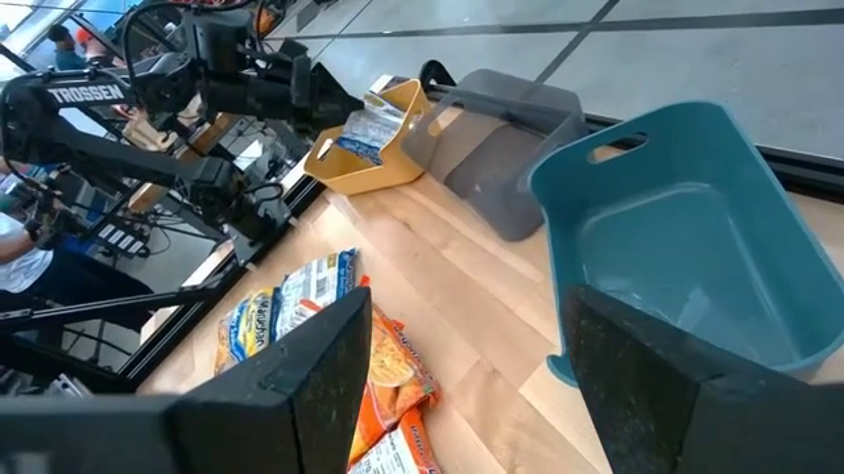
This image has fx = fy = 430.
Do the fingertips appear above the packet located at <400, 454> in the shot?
Yes.
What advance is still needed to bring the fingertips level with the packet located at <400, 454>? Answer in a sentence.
Along the tool axis, the packet located at <400, 454> sits beyond the tool tip by 15.5 cm.
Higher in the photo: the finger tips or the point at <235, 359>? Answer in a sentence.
In the photo, the finger tips appear higher than the point at <235, 359>.
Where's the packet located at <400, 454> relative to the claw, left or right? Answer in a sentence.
To center on the packet located at <400, 454>, the arm must translate left.
